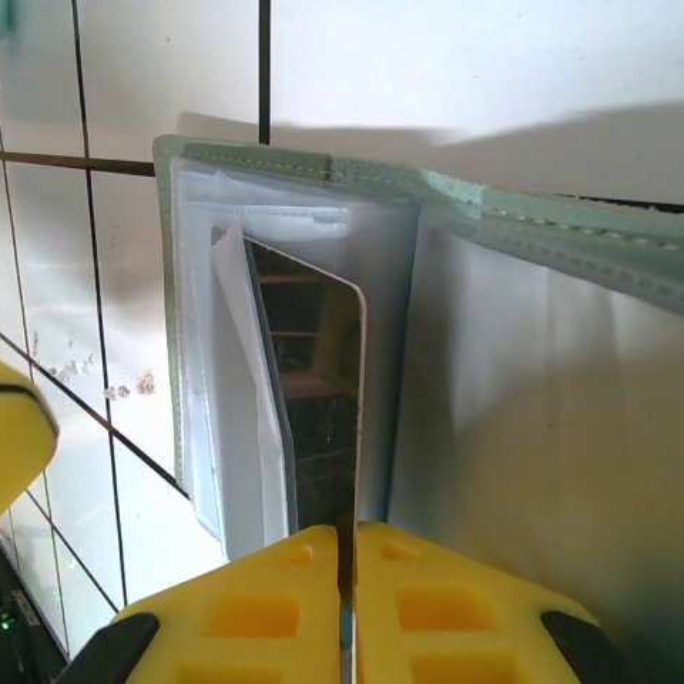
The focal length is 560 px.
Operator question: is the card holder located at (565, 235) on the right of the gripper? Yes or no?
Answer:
yes
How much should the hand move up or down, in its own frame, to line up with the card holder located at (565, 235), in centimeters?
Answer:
up by 5.2
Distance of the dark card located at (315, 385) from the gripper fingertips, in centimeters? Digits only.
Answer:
2.9
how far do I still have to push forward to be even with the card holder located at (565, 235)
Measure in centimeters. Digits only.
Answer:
0.8
